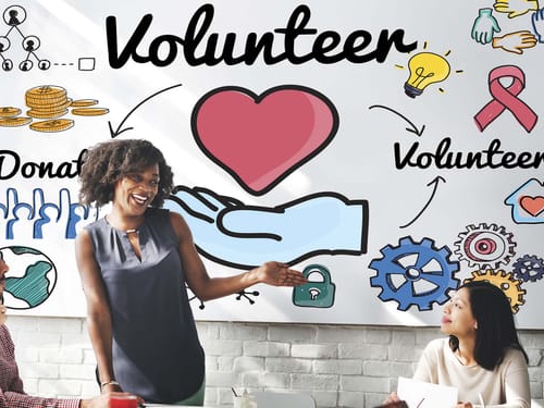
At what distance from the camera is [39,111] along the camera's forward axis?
3.61 meters

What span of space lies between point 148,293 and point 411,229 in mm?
1206

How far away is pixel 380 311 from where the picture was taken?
3.33 m

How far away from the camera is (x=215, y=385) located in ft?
11.3

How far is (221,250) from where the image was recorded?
3.45 metres

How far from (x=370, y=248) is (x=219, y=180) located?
2.47ft

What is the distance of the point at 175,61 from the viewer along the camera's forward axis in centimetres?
353

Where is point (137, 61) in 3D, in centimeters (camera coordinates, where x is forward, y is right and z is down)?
(355, -63, -67)

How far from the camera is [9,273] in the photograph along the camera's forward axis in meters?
3.57

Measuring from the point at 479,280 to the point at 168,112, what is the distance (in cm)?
159

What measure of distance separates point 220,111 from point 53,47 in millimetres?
869

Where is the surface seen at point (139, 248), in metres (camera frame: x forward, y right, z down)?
(3.44, -0.60, 0.20)

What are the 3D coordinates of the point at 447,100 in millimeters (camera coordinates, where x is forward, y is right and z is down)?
(3342, 775, -456)

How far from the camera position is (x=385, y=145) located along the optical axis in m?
3.37

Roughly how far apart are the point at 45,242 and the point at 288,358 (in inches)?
49.6

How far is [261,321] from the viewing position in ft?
11.2

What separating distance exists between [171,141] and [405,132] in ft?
3.50

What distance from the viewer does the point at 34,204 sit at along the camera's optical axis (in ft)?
11.8
